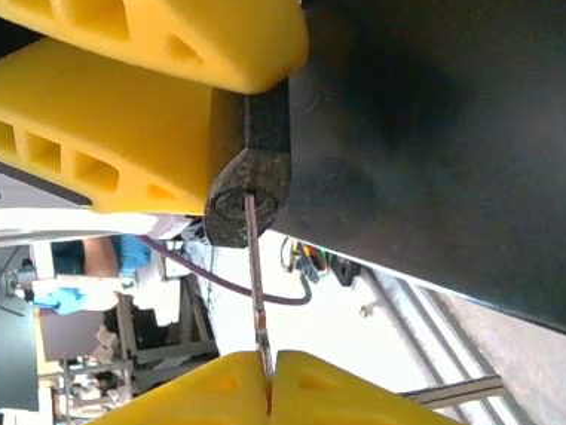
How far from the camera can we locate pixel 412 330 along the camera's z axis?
44.4cm

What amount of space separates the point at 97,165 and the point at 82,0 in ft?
0.142

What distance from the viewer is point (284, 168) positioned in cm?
9.0

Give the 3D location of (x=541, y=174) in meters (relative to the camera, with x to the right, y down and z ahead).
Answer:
(0.031, -0.005, 0.071)

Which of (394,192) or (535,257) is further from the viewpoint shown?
(394,192)

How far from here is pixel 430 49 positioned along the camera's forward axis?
0.083 meters

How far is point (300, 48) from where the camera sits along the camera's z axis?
9.4 cm

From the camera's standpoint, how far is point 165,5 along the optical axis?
0.081 meters

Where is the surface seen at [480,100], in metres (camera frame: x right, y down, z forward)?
(0.026, -0.015, 0.077)

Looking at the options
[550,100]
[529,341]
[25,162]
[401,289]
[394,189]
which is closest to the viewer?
[550,100]

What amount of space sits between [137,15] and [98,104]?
0.038 m

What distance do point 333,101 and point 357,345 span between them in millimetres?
451

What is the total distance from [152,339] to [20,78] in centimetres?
401.5

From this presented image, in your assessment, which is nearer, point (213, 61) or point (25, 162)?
point (213, 61)

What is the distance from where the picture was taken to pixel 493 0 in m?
0.070

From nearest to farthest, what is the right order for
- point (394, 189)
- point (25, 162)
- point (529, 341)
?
point (394, 189) → point (25, 162) → point (529, 341)

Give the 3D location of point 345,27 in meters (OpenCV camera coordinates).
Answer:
(0.011, -0.033, 0.101)

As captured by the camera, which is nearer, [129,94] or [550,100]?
[550,100]

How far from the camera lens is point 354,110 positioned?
0.344ft

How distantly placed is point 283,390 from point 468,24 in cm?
5.3

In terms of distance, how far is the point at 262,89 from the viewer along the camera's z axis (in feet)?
0.296

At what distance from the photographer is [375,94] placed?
0.321 ft
